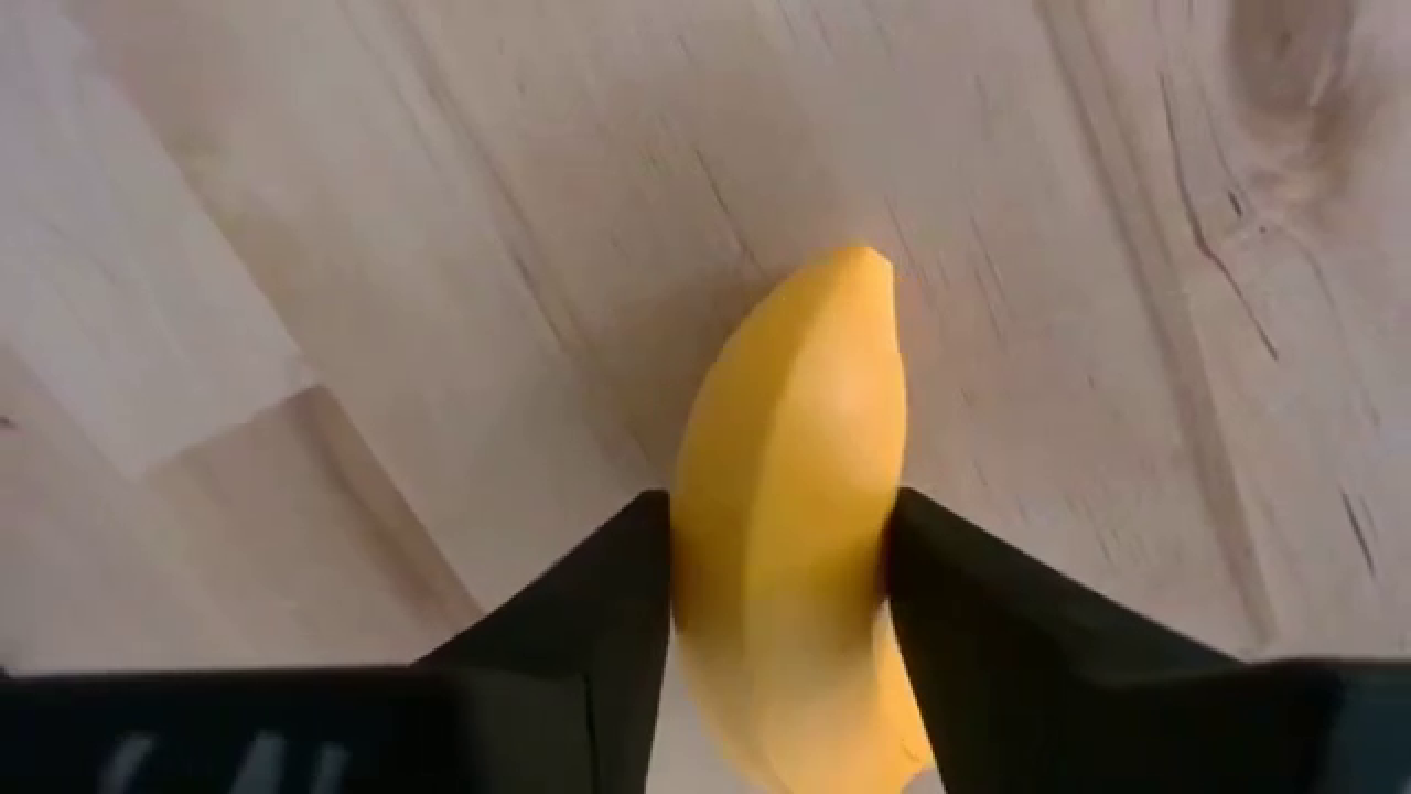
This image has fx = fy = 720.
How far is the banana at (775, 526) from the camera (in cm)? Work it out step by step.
Real size: about 2.8 cm
Endpoints: (672, 534), (885, 518)
Size in pixels = sqrt((885 - 672)^2 + (534 - 518)^2) = 214 px
Depth = focal length * real size / size in pixels = 720 * 2.8 / 214 = 9.4 cm
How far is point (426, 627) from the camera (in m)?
0.134
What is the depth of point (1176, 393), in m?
0.116
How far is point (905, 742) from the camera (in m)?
0.110
